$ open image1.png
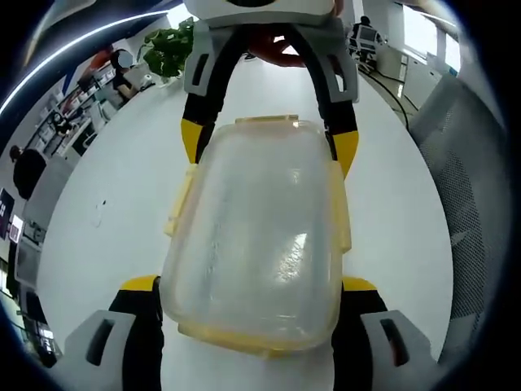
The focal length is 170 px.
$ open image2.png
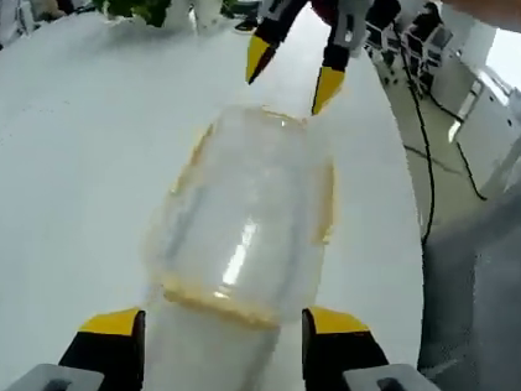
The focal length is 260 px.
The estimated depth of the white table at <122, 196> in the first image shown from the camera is 25.7 centimeters.
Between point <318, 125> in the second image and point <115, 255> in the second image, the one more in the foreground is point <115, 255> in the second image.
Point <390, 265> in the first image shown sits 12.4 centimeters from the camera.
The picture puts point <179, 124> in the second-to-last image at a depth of 33.7 centimeters.
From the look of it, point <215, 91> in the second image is 40.4 centimeters from the camera.
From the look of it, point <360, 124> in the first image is 23.3 centimeters from the camera.
